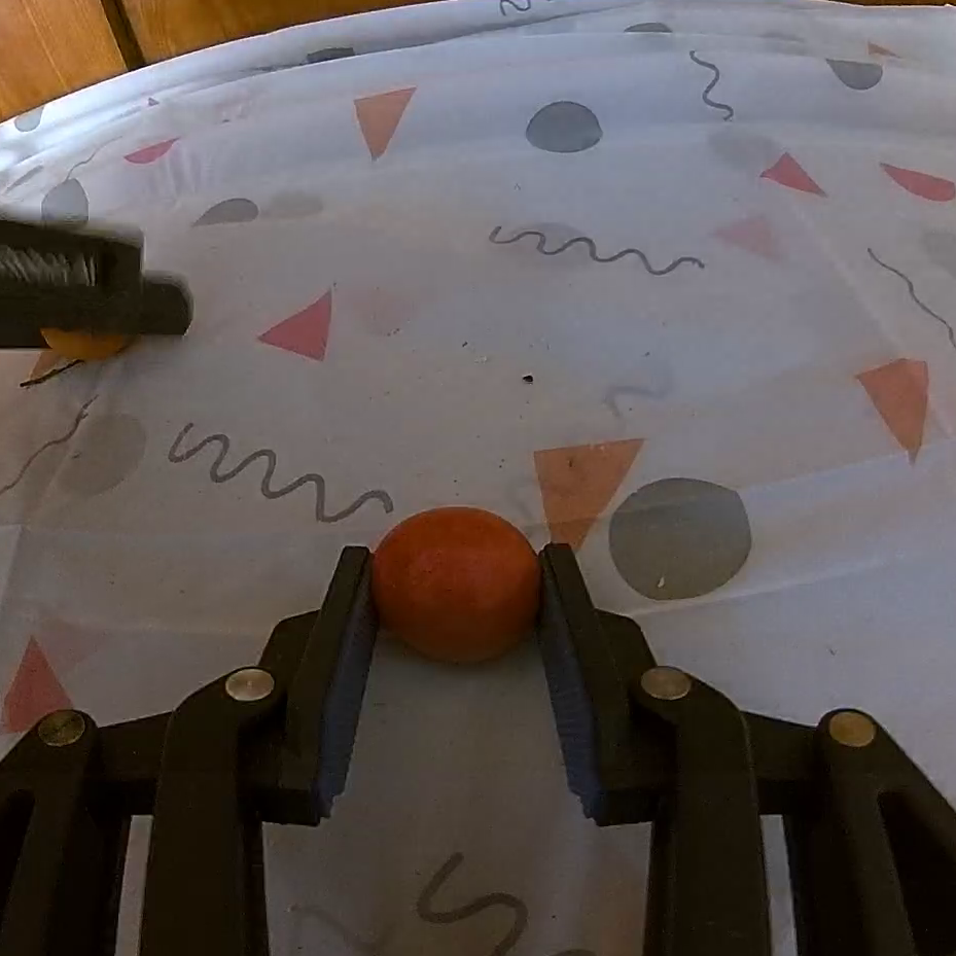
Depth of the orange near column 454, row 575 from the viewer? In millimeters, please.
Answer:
about 104 millimeters
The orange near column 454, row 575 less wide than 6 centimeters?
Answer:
yes
